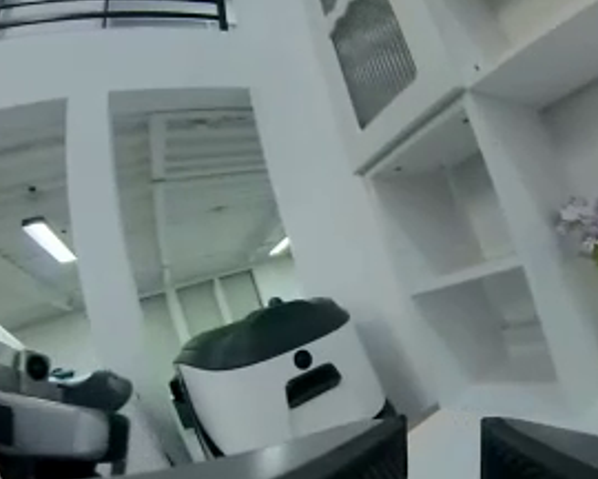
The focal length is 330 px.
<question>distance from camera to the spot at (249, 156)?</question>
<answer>133.8 in</answer>
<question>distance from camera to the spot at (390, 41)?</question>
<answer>21.1 in</answer>
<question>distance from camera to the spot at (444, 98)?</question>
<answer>17.5 in</answer>
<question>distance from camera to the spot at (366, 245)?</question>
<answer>48.2 in</answer>
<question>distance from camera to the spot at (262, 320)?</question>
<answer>38.4 in</answer>
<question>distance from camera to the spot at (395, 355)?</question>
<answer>46.0 in</answer>
